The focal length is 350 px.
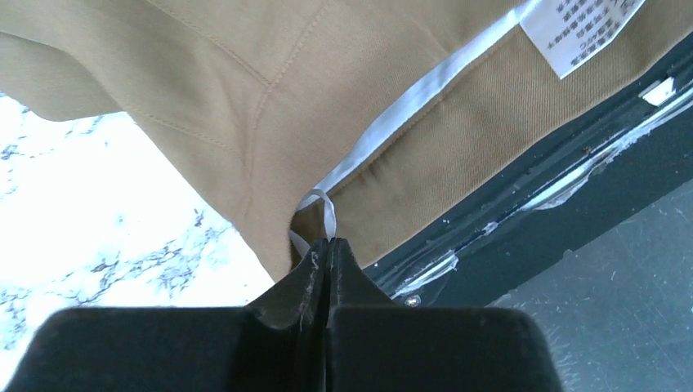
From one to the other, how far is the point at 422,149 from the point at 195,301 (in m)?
0.21

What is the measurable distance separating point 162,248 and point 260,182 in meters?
0.14

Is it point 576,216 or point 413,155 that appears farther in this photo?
point 576,216

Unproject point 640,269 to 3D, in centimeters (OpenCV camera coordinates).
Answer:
(22.4, 5.3, 26.9)

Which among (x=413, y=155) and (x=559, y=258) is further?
(x=559, y=258)

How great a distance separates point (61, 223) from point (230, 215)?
5.69 inches

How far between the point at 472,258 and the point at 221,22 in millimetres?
216

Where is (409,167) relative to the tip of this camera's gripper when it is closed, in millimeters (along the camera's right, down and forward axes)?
(39, -37, 41)

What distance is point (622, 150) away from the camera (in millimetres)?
220

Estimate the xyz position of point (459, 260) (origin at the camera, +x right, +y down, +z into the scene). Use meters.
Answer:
(0.080, 0.044, 0.259)

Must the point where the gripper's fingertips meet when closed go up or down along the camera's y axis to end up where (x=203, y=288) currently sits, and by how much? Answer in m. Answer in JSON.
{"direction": "down", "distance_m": 0.048}

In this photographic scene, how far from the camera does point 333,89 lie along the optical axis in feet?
0.47

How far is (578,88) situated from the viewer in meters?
0.16

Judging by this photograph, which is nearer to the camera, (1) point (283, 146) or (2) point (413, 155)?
(1) point (283, 146)

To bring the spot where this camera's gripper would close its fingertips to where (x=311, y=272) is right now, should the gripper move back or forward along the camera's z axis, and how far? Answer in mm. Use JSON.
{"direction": "back", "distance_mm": 47}

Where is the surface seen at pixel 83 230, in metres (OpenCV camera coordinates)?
(-0.181, 0.021, 0.238)

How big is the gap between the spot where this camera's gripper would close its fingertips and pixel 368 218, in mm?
58

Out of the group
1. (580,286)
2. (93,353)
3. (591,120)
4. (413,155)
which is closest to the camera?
(93,353)

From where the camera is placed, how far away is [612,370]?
0.33 metres

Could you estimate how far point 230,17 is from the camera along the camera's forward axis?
14.4 cm

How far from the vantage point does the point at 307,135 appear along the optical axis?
0.15 meters

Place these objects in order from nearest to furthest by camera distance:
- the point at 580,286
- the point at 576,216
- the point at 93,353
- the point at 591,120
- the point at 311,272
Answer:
the point at 93,353
the point at 311,272
the point at 591,120
the point at 576,216
the point at 580,286

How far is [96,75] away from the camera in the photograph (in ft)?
0.49

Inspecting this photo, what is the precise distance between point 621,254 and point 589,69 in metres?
0.17

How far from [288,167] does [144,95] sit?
2.78 inches

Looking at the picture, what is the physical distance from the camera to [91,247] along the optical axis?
245mm

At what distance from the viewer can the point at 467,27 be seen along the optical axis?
0.505 feet
